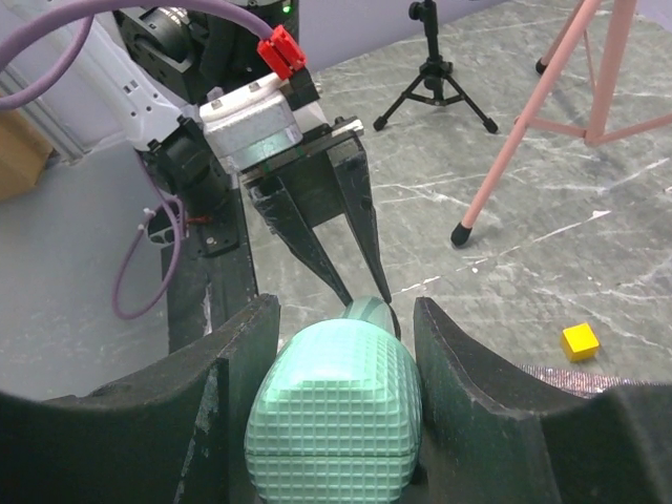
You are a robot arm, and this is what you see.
lens-to-spot at (108, 215) distance (mm)	749
lens-to-spot at (641, 327) distance (mm)	431
lens-to-spot at (521, 33) distance (mm)	755
lens-to-spot at (590, 341) distance (mm)	412
lens-to-spot at (289, 149) distance (mm)	260
lens-to-spot at (39, 316) distance (mm)	657
